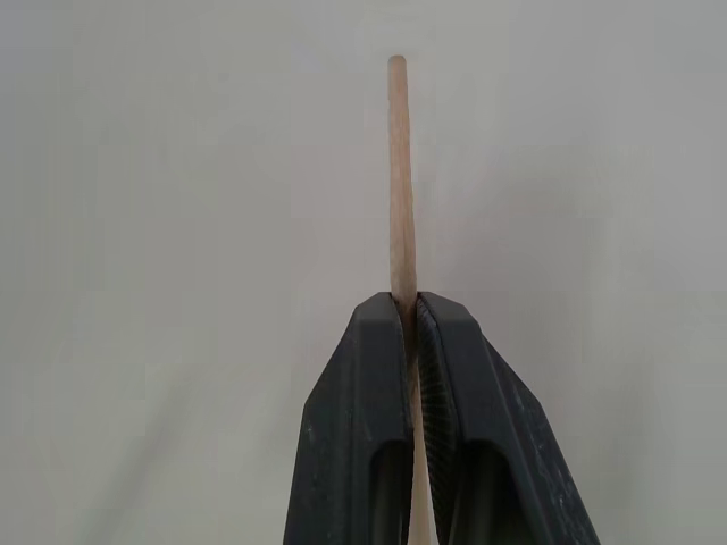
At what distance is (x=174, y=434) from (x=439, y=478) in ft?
0.325

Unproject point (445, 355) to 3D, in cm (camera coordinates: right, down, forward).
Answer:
(1.3, 1.3, 7.1)

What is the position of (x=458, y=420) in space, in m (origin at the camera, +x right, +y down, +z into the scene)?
(0.013, 0.020, 0.062)

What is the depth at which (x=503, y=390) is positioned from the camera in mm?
67

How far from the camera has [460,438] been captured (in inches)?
2.37

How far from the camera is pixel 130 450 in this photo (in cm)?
13.6

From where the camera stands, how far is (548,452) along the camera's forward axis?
6.0cm

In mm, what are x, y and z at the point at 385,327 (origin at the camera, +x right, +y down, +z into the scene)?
(4, 9, 73)

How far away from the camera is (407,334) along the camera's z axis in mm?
95

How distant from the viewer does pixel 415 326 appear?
0.094 metres

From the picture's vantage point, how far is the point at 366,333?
72mm

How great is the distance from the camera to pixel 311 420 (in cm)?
6.3

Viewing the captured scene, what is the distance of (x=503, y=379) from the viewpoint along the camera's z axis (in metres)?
0.068
